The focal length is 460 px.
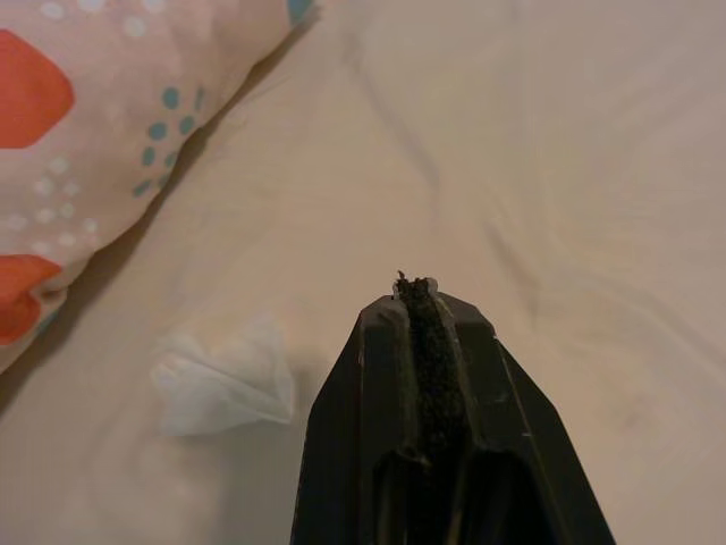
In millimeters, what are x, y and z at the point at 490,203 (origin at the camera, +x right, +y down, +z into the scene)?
(96, -46, 345)

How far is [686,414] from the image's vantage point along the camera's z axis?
0.905 feet

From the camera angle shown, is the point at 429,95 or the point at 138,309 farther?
the point at 429,95

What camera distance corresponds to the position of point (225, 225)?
1.094ft

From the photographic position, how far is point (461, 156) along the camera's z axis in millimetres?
367

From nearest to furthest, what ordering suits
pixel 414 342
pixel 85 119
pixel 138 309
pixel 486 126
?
pixel 414 342 < pixel 85 119 < pixel 138 309 < pixel 486 126

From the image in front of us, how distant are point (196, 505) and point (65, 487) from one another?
0.074 metres

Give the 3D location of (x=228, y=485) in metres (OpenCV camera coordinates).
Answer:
(-0.073, 0.121, 0.257)

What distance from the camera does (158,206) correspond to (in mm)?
342

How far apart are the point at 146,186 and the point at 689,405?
1.204 feet

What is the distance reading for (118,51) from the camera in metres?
0.269

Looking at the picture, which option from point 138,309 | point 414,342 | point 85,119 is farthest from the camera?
point 138,309

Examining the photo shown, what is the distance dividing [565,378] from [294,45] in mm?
359

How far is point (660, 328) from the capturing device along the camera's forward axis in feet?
0.984

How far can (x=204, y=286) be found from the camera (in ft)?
1.018

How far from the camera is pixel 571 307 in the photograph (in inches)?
12.03

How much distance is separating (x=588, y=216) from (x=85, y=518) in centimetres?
36.9

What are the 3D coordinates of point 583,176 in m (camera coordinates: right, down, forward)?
(0.171, -0.069, 0.359)

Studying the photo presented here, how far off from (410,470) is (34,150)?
0.260 metres

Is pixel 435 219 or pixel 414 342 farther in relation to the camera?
pixel 435 219

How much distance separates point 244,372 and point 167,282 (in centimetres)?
8.6

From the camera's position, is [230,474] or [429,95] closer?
[230,474]

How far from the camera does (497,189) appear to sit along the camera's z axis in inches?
13.84
